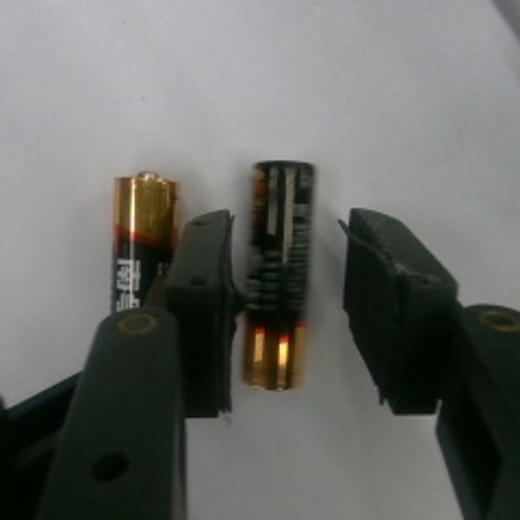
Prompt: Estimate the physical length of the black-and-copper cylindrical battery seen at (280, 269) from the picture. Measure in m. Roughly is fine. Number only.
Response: 0.05

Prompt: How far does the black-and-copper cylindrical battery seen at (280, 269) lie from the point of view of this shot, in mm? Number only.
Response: 101

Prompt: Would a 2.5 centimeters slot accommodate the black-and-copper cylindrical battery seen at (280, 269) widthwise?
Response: Yes.

